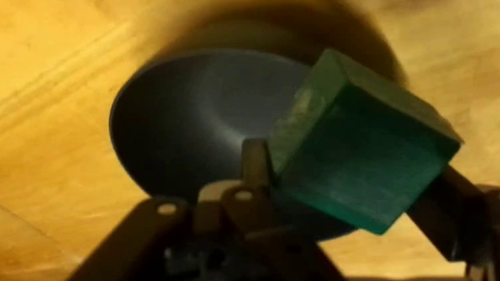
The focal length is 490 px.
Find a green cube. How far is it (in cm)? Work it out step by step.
Position in the image: (365, 150)
Opposite edges: (284, 115), (417, 199)
Size in the image = √((417 - 284)² + (199 - 115)²) = 157 px
Physical size ≈ 4.8 cm
Depth = focal length × physical size / size in the image = 490 × 4.8 / 157 = 15.0 cm
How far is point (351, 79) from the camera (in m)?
0.135
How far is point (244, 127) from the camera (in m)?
0.354
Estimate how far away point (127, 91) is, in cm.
28.7
